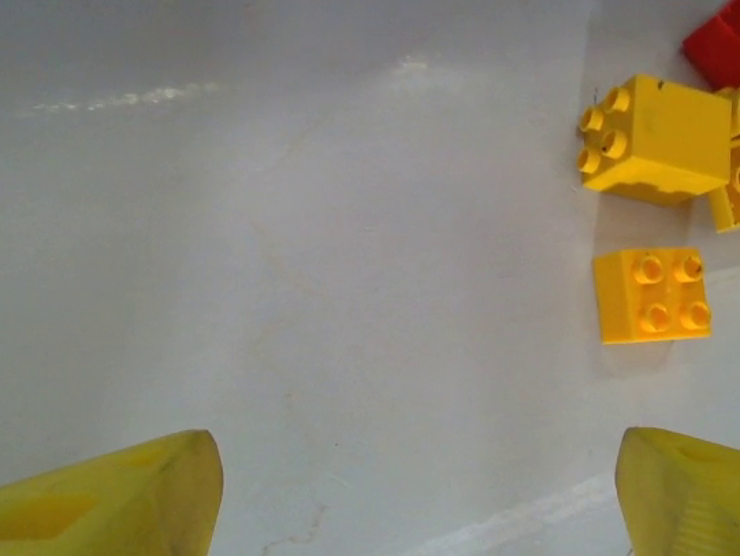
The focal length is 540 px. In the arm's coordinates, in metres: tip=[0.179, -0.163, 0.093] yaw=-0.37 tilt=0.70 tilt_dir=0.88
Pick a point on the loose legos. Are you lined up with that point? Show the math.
Loose legos: at (651, 293)
Where the gripper would land if lowered vertically: (353, 420)
Offset right in the image: about 0.097 m
Offset up in the image: about 0.040 m
Image right, in the arm's axes = (cos(yaw), sin(yaw)) = (cos(-0.37), sin(-0.37)) = (0.932, -0.362)
Image up, in the arm's axes = (-sin(yaw), cos(yaw)) = (0.362, 0.932)
Move = offset right * image right + offset up * image up = 0.097 * (0.932, -0.362) + 0.040 * (0.362, 0.932) = (0.105, 0.002) m
Goal = tip + move = (0.179, -0.163) + (0.105, 0.002) = (0.284, -0.161) m
Length of the move = sqrt(0.105^2 + 0.002^2) = 0.105 m
Lined up (within 0.02 m)? 0.105 >= 0.02, so no
